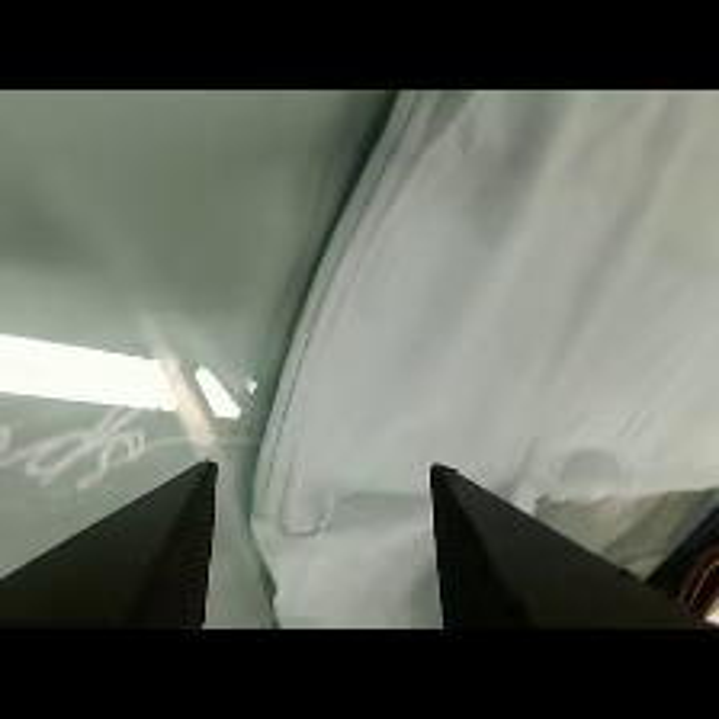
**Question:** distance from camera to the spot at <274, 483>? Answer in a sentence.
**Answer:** The range from the camera to the spot at <274, 483> is 26.1 cm.

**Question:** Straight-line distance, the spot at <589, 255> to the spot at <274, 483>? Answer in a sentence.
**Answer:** Going straight from the spot at <589, 255> to the spot at <274, 483> covers 14.6 cm.

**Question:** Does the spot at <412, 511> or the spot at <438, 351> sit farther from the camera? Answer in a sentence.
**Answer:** Ranking the spot at <412, 511> and the spot at <438, 351> by depth, the farther comes out as the spot at <412, 511>.

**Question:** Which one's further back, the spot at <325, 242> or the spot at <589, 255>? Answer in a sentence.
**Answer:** For the spot at <325, 242> versus the spot at <589, 255>, the deeper object is the spot at <589, 255>.

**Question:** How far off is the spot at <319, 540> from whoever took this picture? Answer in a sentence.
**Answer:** The camera sees the spot at <319, 540> at a depth of 30.9 cm.

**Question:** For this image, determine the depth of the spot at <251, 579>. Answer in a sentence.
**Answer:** The distance from the camera to the spot at <251, 579> comes out to 30.1 cm.

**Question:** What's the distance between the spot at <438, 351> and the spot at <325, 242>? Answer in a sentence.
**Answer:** Between the spot at <438, 351> and the spot at <325, 242>, the distance is 8.1 cm.

